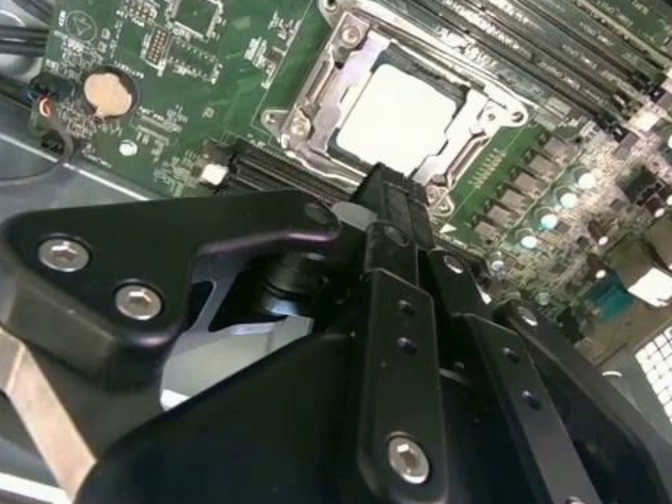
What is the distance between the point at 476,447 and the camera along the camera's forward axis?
8.1 centimetres

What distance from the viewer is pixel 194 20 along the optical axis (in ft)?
0.702

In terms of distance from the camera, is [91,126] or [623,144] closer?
[623,144]

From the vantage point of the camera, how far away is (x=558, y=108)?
229mm

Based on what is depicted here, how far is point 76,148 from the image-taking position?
0.252 m

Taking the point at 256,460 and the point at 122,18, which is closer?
the point at 256,460

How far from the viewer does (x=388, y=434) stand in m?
0.067

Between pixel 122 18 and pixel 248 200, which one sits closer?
pixel 248 200

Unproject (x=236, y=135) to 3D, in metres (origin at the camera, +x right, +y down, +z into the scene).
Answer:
(-0.046, -0.054, 0.244)

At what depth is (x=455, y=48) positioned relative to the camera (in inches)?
8.38

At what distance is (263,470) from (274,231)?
0.159 feet

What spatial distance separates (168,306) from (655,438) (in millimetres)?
89

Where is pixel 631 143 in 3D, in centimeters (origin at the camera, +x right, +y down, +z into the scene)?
(12.6, -4.6, 21.7)

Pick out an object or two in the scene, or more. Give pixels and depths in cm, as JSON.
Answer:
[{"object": "cpu", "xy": [398, 115], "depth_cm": 22.6}]

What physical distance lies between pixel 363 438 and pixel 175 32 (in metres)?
0.202

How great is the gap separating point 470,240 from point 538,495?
0.214 metres

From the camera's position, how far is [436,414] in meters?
0.075

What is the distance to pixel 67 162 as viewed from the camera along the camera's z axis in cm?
24.9
